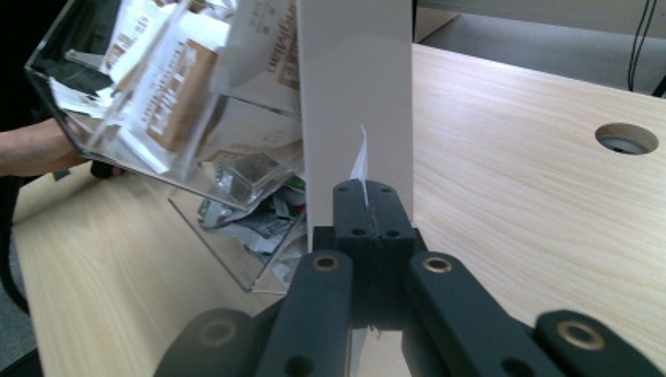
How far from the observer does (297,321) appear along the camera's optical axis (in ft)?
0.18

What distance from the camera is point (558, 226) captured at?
28.3cm

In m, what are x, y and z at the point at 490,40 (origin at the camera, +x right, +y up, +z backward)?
(0.801, 0.749, -1.716)

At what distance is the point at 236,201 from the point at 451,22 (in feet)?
6.86

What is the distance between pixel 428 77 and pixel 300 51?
0.37 metres

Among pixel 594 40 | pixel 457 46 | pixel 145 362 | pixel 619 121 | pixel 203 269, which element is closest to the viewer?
pixel 145 362

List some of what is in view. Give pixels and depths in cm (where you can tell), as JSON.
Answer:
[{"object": "packet", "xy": [362, 167]}, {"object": "white back panel", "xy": [357, 87], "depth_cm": 18.3}, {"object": "box", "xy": [159, 102], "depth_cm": 14.2}]

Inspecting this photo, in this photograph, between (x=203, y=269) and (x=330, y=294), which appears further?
(x=203, y=269)

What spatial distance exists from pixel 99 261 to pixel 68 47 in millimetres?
243

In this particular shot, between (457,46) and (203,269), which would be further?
(457,46)

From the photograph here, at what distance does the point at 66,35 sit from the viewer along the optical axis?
0.629 feet

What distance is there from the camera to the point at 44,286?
0.35 meters

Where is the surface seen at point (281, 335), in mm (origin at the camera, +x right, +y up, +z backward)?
(-8, -23, -52)

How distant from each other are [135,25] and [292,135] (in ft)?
0.36

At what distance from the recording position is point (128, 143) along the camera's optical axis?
5.59 inches

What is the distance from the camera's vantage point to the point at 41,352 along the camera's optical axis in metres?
0.29

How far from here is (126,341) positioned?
28.6 cm

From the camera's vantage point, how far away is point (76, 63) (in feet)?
0.64
